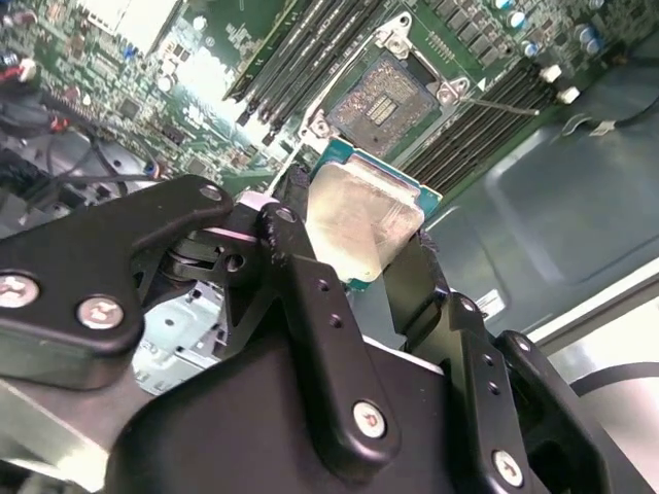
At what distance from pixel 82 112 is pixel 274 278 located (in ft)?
0.864

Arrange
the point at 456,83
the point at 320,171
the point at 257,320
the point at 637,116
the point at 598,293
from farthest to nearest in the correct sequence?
the point at 456,83
the point at 637,116
the point at 598,293
the point at 320,171
the point at 257,320

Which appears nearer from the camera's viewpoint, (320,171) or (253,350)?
(253,350)

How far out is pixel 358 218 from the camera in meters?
0.144

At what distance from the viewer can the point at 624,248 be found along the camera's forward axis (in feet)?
0.619

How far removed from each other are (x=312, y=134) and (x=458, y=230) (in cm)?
12.3

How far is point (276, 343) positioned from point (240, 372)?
0.44 inches

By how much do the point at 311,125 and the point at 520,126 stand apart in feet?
0.471

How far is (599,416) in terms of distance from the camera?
30.9 centimetres

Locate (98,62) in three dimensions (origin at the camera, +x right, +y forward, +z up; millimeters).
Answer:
(-148, 262, 119)

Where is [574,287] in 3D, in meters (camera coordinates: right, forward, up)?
(0.118, 0.194, -0.020)

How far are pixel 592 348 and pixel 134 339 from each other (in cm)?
37.6

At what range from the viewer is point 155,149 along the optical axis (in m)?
0.296

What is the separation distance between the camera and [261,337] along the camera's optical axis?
0.092 metres

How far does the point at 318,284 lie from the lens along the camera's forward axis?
3.41 inches

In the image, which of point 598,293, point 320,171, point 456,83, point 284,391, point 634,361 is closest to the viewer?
point 284,391

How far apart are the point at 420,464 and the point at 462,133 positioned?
0.256 meters

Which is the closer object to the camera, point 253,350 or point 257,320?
point 253,350

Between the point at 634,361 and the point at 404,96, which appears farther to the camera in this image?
the point at 634,361

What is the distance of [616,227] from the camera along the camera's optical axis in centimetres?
19.9

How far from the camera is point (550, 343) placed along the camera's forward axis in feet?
0.621

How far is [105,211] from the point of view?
7.9 centimetres

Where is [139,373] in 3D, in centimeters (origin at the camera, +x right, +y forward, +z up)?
(-14.5, 31.4, -9.9)
